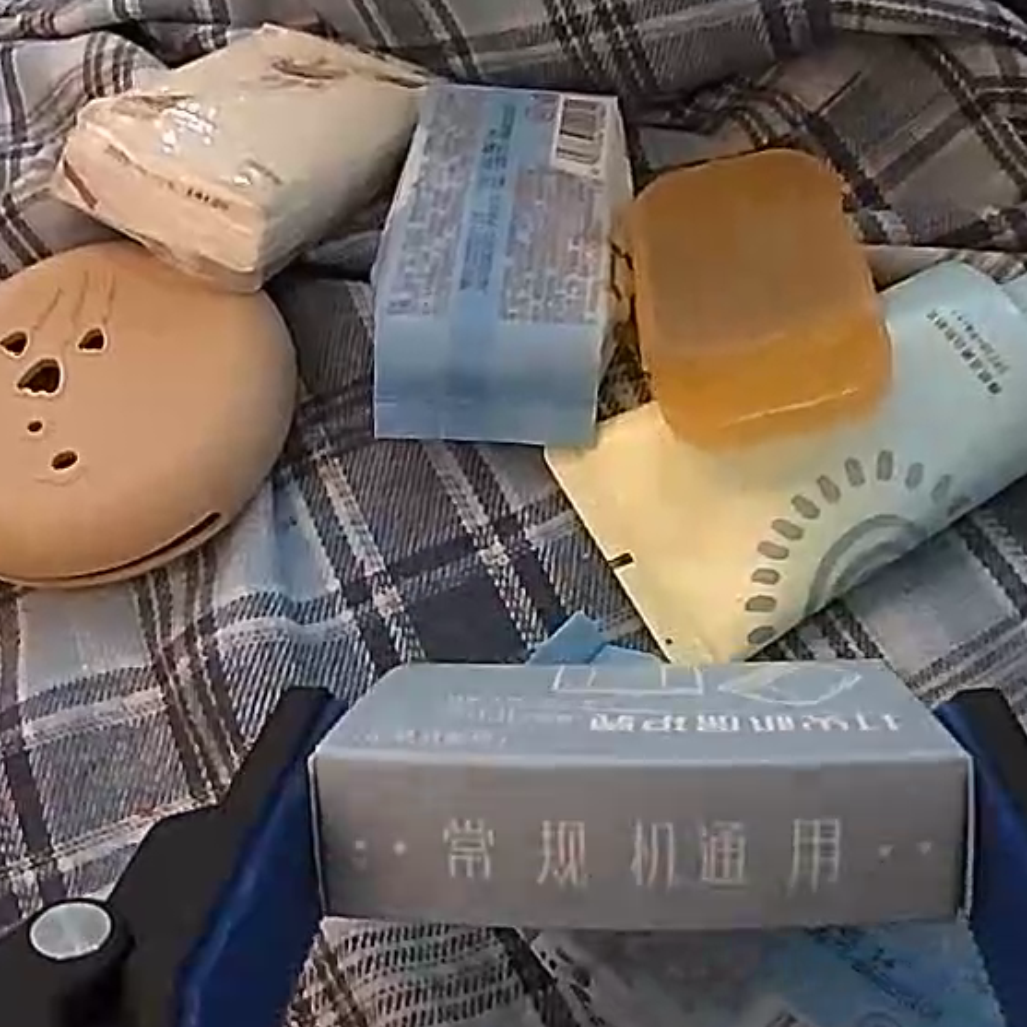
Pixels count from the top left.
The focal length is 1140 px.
Turn the image a quarter turn counterclockwise. Which of the pale tube or the blue packet at (500, 255) would then be further left?
the blue packet
Would cropping away the left half of this picture keep the part of the tan round case at (87, 410) in view?
no
Which arrow key, left or right, moves a cursor on this image from the pale tube toward the blue packet at (500, 255)?
left
